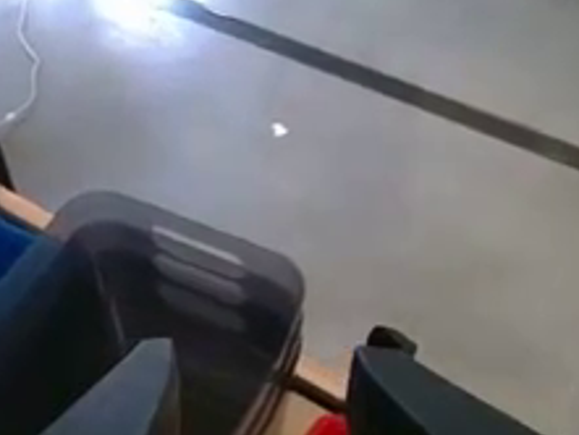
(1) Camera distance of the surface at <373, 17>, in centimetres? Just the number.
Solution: 237.8
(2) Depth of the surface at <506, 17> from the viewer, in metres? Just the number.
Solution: 2.382
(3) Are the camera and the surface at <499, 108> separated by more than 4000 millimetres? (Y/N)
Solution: N
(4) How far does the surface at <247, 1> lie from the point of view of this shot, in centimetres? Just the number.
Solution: 242.4
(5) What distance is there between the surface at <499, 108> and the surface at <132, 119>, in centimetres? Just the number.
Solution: 88.3
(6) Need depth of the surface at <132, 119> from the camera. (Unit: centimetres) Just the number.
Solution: 206.1
